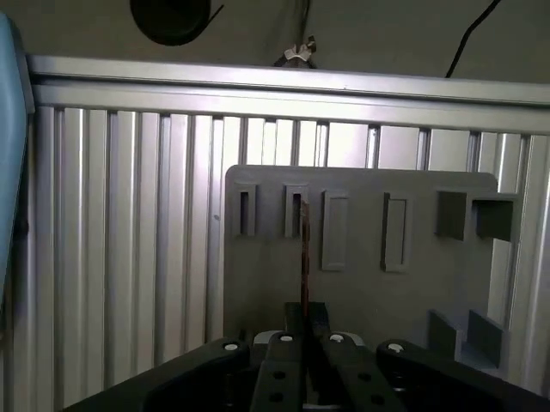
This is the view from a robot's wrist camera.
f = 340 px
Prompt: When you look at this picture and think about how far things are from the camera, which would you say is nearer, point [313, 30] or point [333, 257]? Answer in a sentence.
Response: Of point [313, 30] and point [333, 257], the one in front from the camera's view is point [333, 257].

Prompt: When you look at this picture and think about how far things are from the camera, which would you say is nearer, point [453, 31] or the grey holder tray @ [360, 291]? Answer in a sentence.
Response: Of point [453, 31] and the grey holder tray @ [360, 291], the one in front from the camera's view is the grey holder tray @ [360, 291].

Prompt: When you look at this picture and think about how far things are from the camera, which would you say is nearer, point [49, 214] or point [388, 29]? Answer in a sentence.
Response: Of point [49, 214] and point [388, 29], the one in front from the camera's view is point [49, 214].

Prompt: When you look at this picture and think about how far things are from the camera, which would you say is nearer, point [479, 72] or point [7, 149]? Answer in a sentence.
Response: Of point [479, 72] and point [7, 149], the one in front from the camera's view is point [7, 149].

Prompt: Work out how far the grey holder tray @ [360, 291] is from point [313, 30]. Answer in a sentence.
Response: As the crow flies, the grey holder tray @ [360, 291] to point [313, 30] is 970 millimeters.

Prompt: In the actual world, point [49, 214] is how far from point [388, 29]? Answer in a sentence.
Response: The segment joining point [49, 214] and point [388, 29] has a length of 1069 millimeters.

